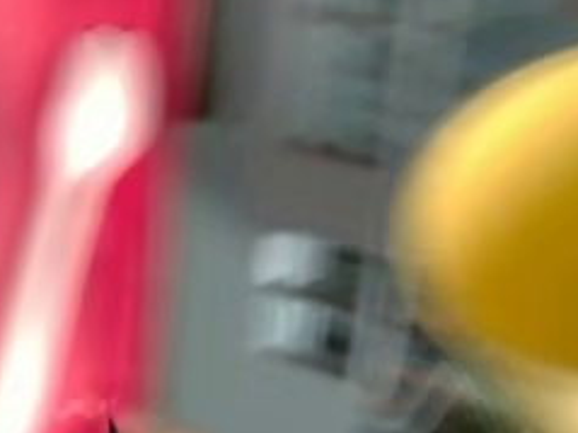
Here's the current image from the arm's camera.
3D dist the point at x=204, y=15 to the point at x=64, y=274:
11.4 cm.
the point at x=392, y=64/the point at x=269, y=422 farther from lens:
The point at x=269, y=422.
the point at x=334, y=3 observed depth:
28.0 cm.
